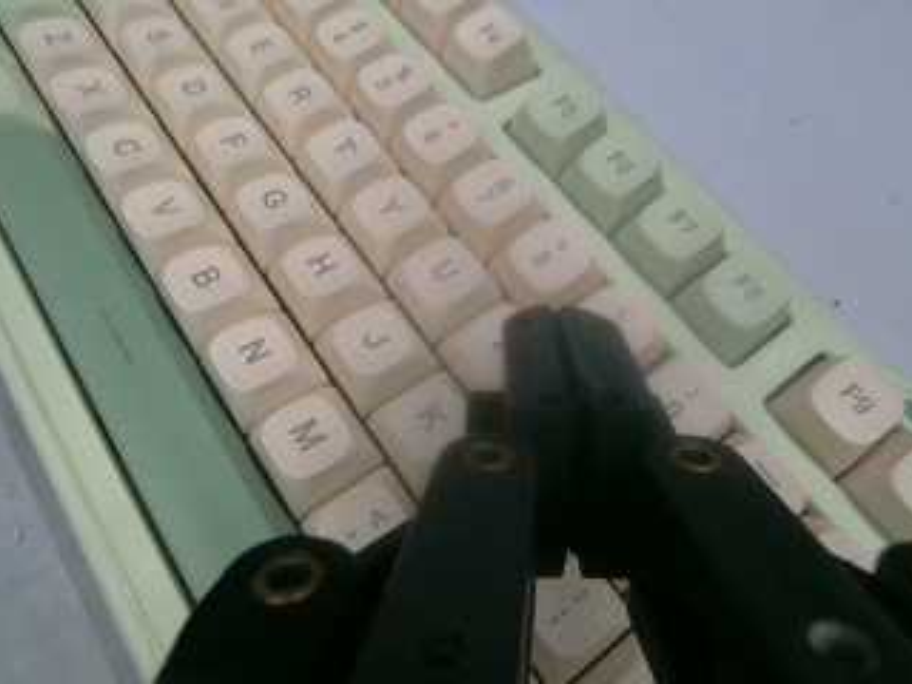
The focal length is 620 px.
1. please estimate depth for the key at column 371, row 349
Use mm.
Roughly 113 mm
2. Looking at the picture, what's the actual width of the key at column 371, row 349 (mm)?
Roughly 16 mm
